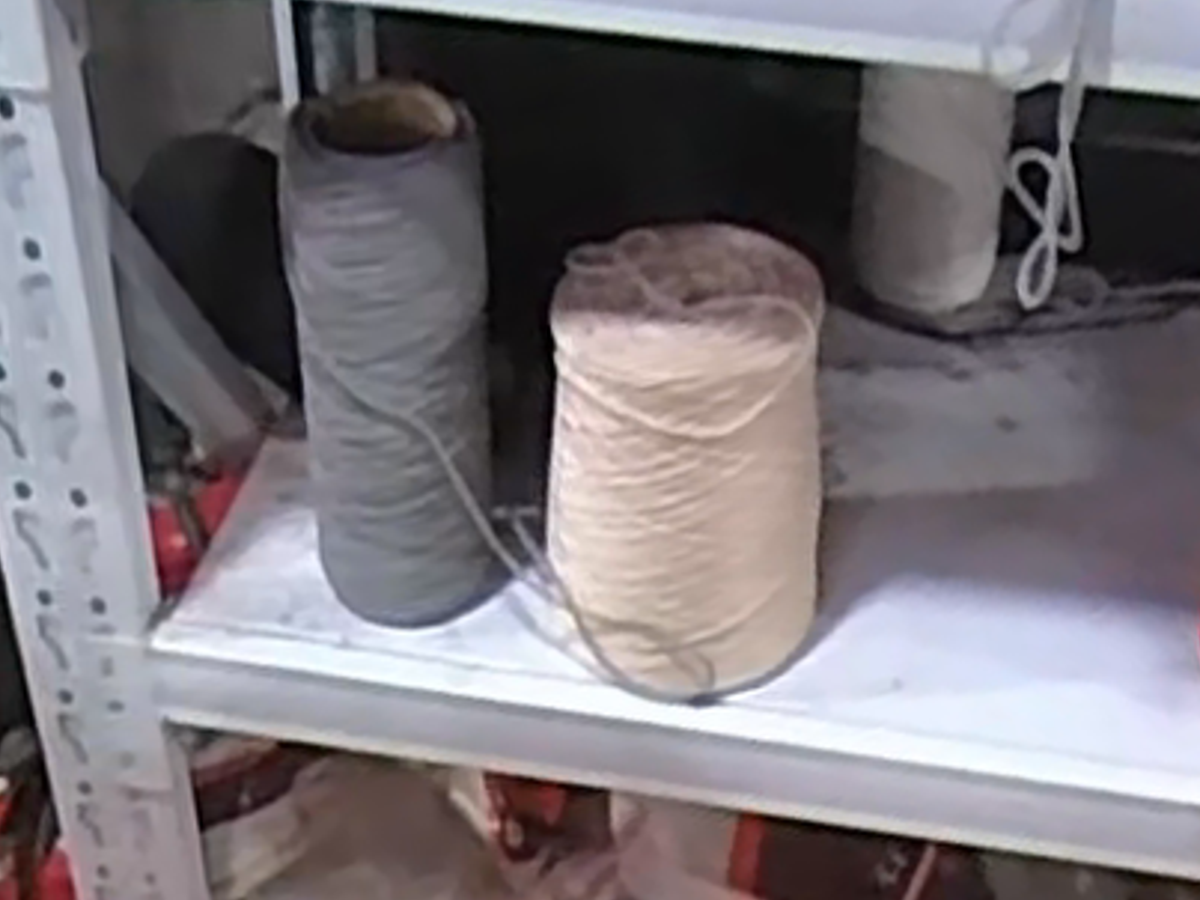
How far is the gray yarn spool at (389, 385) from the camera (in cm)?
107.2
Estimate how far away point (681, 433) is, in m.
1.015
